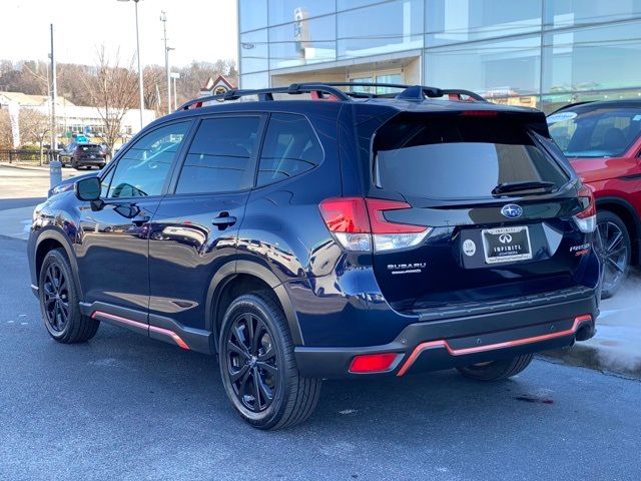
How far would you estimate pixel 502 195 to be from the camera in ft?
13.1

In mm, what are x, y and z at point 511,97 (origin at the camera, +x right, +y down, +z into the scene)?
(4124, -3085, 16359)

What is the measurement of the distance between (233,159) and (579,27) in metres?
12.7

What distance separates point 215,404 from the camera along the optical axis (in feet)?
15.7

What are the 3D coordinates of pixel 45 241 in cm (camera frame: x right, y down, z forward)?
(-228, 0, 627)

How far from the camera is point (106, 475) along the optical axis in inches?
148

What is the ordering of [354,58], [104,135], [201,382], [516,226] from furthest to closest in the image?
[104,135] → [354,58] → [201,382] → [516,226]

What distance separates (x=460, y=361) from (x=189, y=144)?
2289 mm

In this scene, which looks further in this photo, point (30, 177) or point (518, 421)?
point (30, 177)

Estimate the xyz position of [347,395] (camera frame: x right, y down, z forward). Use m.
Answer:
(0.17, 1.01, 4.92)

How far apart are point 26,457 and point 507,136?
314 cm

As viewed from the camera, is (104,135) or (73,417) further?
(104,135)

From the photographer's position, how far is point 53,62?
44.0 metres

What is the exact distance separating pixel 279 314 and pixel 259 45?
2005 centimetres

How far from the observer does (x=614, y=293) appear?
7.14 m

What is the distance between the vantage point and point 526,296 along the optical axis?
4039 mm

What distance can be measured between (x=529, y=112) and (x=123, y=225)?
276 cm

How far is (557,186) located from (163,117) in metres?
2.63

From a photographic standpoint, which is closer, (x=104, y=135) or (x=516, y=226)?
(x=516, y=226)

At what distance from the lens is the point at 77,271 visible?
5.78m

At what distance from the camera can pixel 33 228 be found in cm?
635

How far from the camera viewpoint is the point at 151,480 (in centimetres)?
370

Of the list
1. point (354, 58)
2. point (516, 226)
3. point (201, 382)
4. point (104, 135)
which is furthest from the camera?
point (104, 135)
